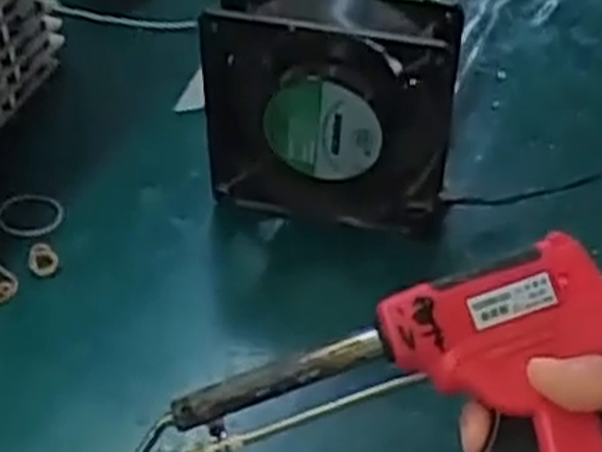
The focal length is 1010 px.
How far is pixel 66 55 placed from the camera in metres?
0.644

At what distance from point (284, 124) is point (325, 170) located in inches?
1.26

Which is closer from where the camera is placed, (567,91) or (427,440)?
(427,440)

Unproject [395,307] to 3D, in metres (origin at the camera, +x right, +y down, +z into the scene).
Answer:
(0.036, 0.031, 0.381)

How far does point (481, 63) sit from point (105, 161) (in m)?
0.244

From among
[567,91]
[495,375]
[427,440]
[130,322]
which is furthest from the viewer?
[567,91]

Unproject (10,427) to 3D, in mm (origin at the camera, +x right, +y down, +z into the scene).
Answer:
(-127, 88, 443)

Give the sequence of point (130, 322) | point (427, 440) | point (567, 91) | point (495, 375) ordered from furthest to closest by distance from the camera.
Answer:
1. point (567, 91)
2. point (130, 322)
3. point (427, 440)
4. point (495, 375)

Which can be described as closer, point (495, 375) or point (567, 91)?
point (495, 375)

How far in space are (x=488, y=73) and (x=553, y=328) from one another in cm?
29.1

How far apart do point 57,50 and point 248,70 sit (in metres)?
0.189

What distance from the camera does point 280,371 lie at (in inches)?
15.19

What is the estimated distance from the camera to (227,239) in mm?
548

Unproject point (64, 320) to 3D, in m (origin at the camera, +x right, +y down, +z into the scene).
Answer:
(-0.115, 0.046, 0.493)

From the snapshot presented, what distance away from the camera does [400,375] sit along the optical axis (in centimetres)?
38.6

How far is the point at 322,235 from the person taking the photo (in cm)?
54.4

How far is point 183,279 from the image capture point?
52.9cm

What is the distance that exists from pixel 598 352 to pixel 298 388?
114 millimetres

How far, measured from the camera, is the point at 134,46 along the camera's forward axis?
0.659m

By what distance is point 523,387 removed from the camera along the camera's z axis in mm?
368

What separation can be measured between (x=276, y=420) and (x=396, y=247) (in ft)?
0.561

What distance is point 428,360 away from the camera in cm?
37.7

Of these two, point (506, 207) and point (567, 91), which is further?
point (567, 91)
